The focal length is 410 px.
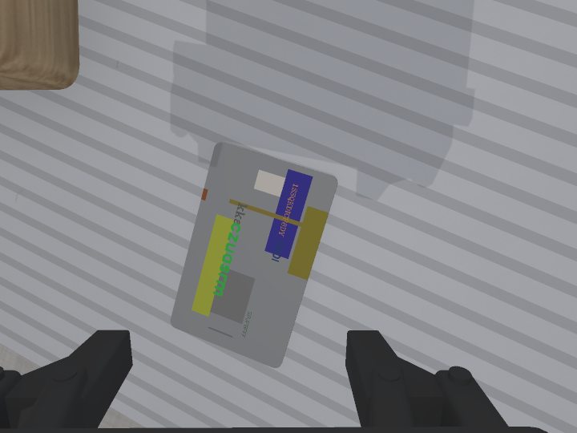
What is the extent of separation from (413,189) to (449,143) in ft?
0.070

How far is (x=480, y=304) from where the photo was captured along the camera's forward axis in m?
0.155

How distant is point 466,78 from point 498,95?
13 millimetres

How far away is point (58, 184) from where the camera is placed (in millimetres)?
191

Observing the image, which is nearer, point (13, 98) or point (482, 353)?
point (482, 353)

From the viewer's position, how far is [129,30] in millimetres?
175

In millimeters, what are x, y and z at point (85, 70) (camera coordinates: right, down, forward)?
(-90, -65, 182)

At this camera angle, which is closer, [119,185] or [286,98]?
[286,98]

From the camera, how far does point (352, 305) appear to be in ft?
0.544

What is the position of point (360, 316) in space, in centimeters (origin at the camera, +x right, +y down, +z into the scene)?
(2.9, 4.1, 16.6)

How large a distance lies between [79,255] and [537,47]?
0.207 metres

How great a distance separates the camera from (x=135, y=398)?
194mm

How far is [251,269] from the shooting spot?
0.173 meters

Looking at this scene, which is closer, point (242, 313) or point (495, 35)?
point (495, 35)

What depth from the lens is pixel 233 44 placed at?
165 mm

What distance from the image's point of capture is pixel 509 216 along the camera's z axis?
14.9 centimetres

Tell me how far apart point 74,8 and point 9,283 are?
0.135 meters

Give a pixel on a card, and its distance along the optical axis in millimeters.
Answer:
(252, 252), 172 millimeters
